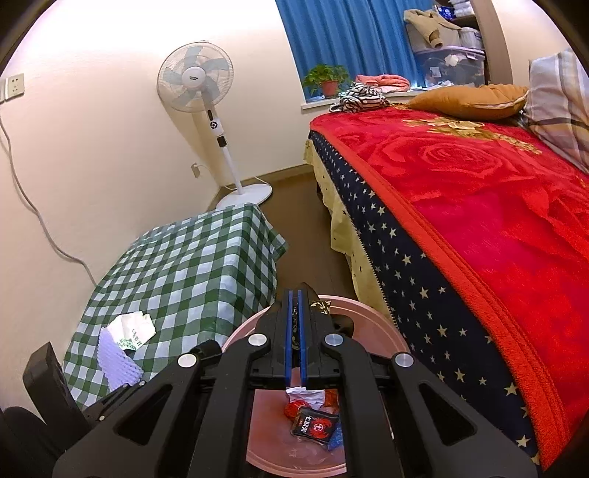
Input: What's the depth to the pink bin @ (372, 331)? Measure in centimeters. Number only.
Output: 28.0
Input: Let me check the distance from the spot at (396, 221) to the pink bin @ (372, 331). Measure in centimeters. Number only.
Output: 15.6
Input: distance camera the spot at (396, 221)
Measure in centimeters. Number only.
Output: 22.2
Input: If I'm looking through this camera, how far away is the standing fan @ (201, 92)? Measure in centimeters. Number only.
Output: 98.6
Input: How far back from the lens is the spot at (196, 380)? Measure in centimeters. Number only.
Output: 5.9
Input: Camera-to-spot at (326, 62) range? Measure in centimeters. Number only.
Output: 155.2
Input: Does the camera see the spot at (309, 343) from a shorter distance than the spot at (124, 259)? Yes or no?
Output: yes
